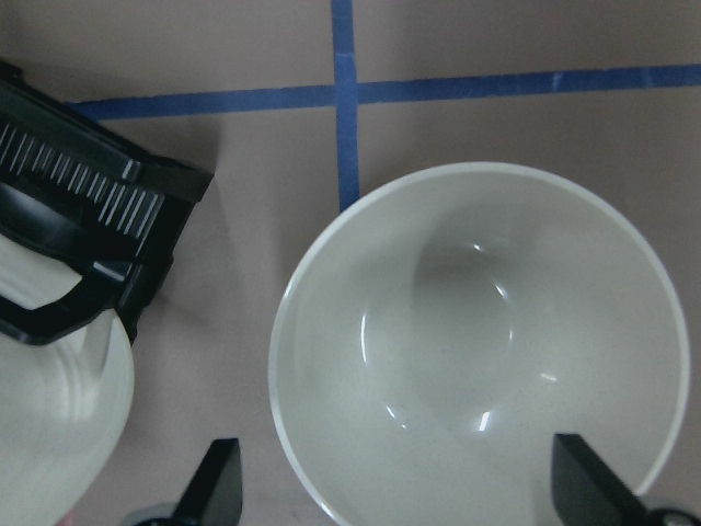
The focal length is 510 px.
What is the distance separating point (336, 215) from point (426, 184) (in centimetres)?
6.8

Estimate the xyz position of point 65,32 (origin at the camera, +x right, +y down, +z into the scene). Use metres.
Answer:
(-0.135, -0.109, 0.237)

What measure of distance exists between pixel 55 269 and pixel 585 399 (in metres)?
0.236

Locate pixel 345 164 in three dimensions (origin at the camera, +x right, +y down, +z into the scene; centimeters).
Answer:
(-0.4, -4.7, 24.0)

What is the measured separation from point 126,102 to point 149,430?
16.3 cm

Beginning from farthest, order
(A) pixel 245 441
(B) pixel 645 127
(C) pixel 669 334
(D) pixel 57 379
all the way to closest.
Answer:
(A) pixel 245 441
(B) pixel 645 127
(D) pixel 57 379
(C) pixel 669 334

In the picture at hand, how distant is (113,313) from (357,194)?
0.399ft

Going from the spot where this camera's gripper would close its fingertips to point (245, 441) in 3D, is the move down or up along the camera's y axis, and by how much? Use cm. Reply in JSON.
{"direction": "down", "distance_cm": 3.3}

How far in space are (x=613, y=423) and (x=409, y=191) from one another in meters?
0.127

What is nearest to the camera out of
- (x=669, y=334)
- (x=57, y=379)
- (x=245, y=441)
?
(x=669, y=334)

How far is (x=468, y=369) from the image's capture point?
9.90 inches

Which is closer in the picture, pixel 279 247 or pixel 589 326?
pixel 589 326

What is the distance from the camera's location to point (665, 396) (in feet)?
0.627

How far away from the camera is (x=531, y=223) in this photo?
207 millimetres

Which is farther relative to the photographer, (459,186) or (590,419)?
(590,419)

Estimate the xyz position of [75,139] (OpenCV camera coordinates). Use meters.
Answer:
(-0.090, -0.041, 0.164)

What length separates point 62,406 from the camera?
214 millimetres

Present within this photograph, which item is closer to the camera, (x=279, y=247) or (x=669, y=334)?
(x=669, y=334)

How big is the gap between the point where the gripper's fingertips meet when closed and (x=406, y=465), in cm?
8.1

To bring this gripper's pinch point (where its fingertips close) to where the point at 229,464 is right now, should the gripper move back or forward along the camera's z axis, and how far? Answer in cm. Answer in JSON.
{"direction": "back", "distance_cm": 2.6}

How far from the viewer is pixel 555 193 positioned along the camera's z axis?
0.183 metres

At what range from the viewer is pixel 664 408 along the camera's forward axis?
0.626 feet

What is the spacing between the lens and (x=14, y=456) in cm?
21.2

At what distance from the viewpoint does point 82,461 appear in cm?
20.1

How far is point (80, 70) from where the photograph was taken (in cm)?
23.9

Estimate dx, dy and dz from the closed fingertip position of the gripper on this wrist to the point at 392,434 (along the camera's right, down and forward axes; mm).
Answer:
(6, 24, 83)

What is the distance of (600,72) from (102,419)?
264 mm
